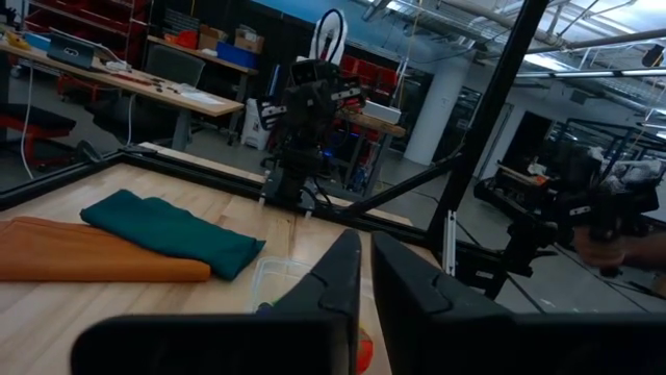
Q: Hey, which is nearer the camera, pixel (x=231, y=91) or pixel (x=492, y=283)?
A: pixel (x=492, y=283)
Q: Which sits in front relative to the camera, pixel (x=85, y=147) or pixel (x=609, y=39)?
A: pixel (x=85, y=147)
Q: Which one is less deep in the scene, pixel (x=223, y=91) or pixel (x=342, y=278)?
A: pixel (x=342, y=278)
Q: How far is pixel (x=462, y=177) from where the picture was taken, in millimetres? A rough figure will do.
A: 762 mm
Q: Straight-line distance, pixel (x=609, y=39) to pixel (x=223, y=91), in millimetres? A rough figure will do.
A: 4752 mm
